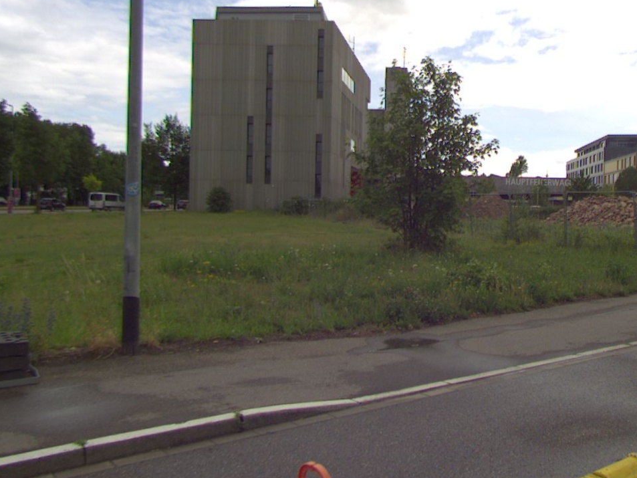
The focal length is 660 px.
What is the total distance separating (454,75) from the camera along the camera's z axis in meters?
17.8

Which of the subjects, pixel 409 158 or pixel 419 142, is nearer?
pixel 419 142

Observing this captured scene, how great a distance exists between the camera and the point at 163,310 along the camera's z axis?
8048mm

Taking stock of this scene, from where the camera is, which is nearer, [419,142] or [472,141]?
[419,142]

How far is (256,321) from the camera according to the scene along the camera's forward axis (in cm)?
790

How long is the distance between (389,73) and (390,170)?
280 centimetres

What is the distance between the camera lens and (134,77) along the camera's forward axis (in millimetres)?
6582

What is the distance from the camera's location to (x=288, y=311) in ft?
28.1

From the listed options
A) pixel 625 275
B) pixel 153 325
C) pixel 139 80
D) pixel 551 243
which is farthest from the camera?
pixel 551 243

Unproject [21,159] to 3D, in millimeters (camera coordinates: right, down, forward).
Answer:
(-26955, -7153, 66443)

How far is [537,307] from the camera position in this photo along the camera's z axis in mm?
9701

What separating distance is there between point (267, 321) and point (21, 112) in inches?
2618

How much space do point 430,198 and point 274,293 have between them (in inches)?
346

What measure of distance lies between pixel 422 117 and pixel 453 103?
1.14m

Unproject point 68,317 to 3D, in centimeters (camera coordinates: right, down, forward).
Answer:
(-283, 87, 830)

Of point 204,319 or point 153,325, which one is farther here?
point 204,319

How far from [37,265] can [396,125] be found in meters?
9.49

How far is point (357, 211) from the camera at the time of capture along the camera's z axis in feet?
57.3

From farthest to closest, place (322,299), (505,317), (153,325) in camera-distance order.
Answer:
(322,299) → (505,317) → (153,325)

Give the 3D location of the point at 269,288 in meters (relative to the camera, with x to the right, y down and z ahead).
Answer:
(-0.74, 0.76, 10.97)

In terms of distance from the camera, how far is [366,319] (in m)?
8.42

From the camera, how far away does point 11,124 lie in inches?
2384

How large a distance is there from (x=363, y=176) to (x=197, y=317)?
11365mm
